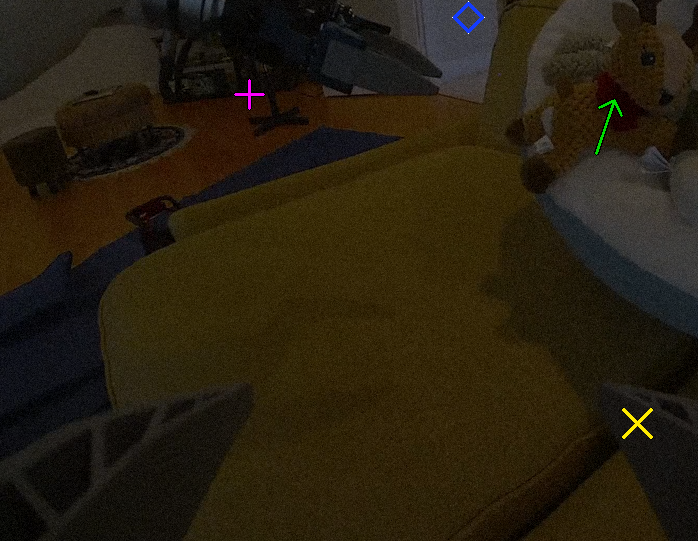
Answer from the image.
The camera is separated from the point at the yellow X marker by 0.09 metres.
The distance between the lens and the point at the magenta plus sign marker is 4.32 metres.
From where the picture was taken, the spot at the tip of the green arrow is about 0.38 metres away.
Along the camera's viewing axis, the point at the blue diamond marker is 3.50 metres out.
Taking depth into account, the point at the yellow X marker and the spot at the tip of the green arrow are 0.37 metres apart.
